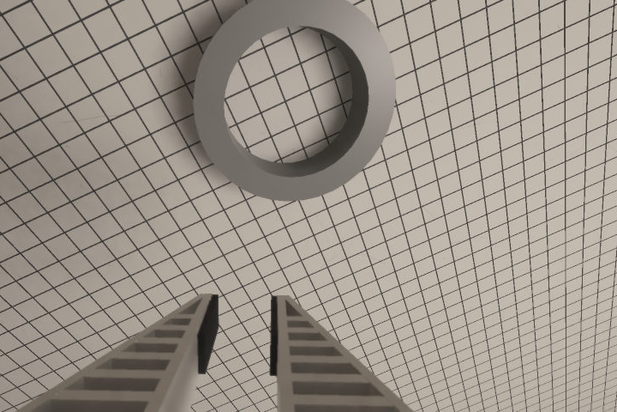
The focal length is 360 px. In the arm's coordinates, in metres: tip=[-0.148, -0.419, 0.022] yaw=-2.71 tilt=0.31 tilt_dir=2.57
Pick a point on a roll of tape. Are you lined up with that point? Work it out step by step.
Roll of tape: at (358, 124)
Going straight down, the gripper lands at: (229, 199)
Gap right in the image ≈ 0.073 m
Gap up in the image ≈ 0.050 m
Image right, in the arm's axes = (cos(yaw), sin(yaw)) = (cos(-2.71), sin(-2.71)) = (-0.908, -0.418)
Image up, in the arm's axes = (-sin(yaw), cos(yaw)) = (0.418, -0.908)
Move = gap right × image right + gap up × image up = 0.073 × (-0.908, -0.418) + 0.050 × (0.418, -0.908) = (-0.045, -0.076) m
Goal = tip + move = (-0.148, -0.419) + (-0.045, -0.076) = (-0.193, -0.495) m
Distance to move = √((-0.045)² + (-0.076)²) = 0.088 m
Lined up (within 0.02 m)? 0.088 ≥ 0.02, so no
